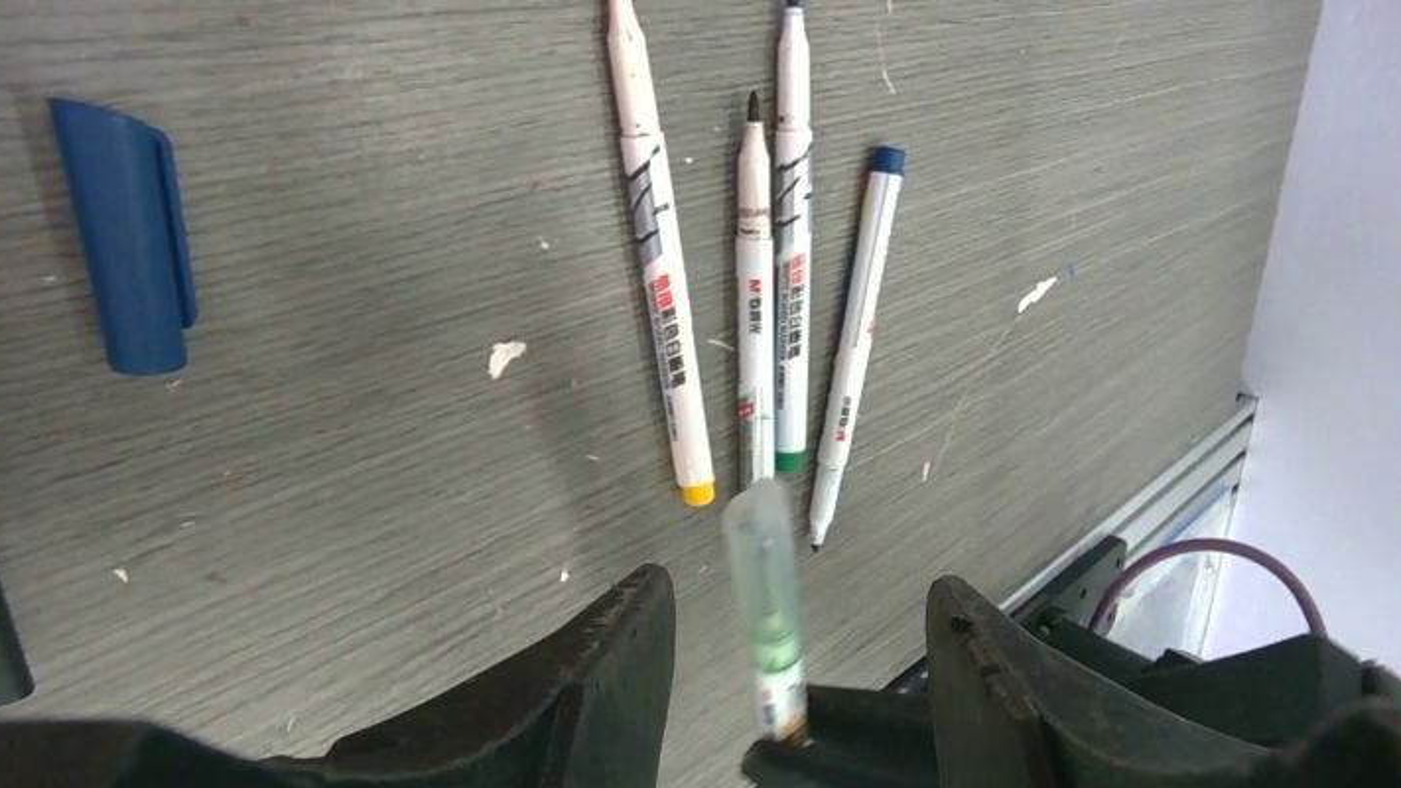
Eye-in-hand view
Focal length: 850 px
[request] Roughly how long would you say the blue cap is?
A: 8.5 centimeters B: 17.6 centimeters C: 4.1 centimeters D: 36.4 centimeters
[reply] C
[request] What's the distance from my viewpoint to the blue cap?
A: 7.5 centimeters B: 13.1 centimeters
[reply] B
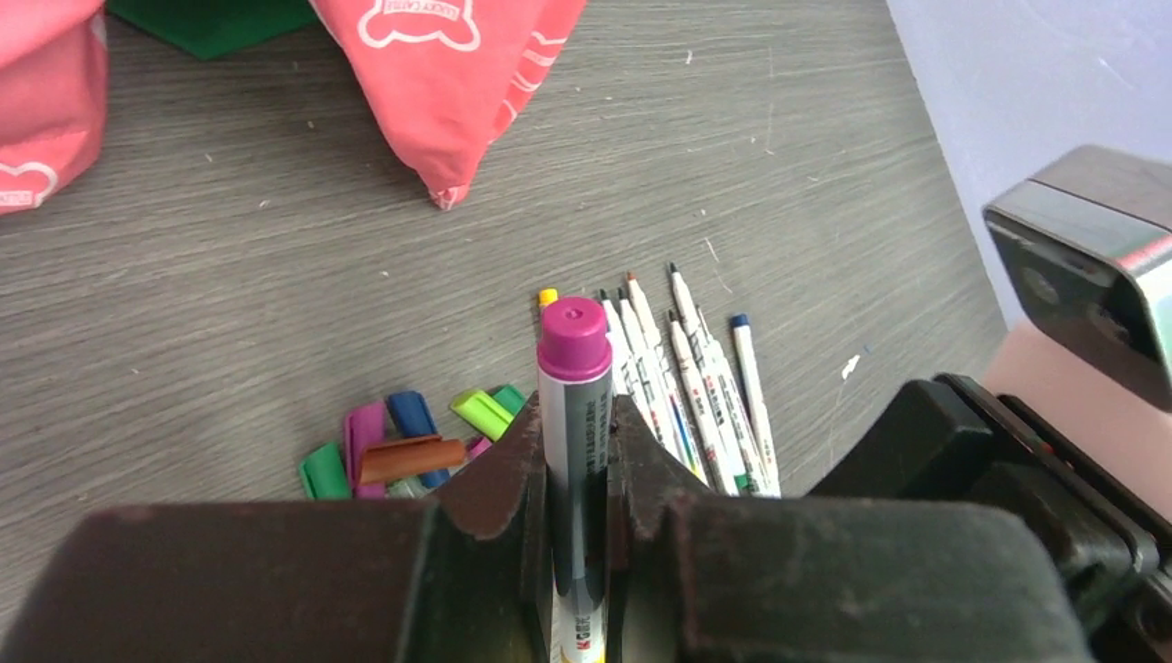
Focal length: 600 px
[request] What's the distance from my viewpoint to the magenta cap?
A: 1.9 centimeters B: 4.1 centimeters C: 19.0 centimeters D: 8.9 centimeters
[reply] D
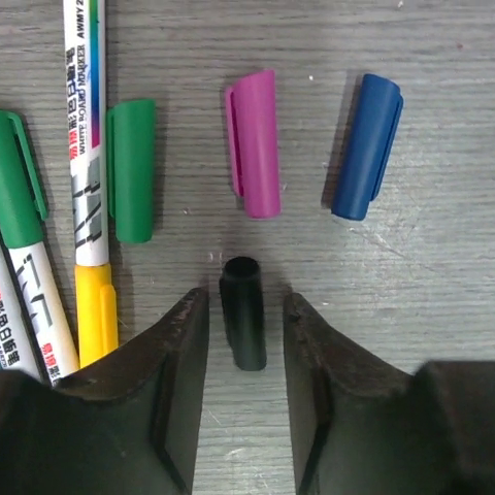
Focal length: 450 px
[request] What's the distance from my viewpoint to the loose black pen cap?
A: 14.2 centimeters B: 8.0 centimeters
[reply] A
